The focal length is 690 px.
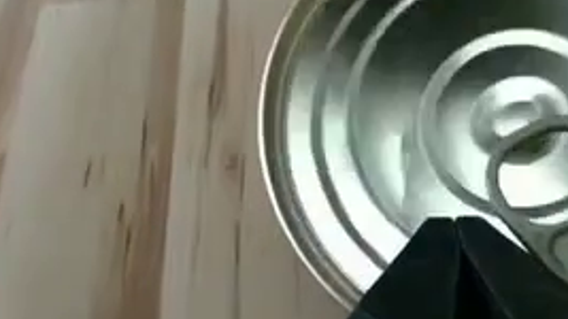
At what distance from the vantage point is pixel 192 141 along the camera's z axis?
163 mm

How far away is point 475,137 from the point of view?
0.405 ft

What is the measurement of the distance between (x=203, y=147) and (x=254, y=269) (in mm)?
32

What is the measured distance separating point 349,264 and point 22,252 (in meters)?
0.081

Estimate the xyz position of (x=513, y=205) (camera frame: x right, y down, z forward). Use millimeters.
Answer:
(41, 8, 118)

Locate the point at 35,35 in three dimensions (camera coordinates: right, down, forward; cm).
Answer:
(-6.2, -3.2, 18.7)

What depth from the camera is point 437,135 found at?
125 millimetres

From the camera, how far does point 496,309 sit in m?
0.074

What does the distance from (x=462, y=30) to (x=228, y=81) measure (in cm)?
6.2

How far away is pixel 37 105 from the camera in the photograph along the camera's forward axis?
0.583ft

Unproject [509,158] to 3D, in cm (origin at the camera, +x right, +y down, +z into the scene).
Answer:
(4.1, 0.0, 12.1)

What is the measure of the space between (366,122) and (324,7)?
22mm

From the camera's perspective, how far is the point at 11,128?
17.6cm

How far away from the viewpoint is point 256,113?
16.2cm

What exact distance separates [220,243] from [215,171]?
0.67 inches

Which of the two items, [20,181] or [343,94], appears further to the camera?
[20,181]

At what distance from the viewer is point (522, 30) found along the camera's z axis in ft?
0.406

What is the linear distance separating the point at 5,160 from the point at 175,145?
1.62 inches

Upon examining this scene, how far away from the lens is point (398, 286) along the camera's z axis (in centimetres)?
7.9
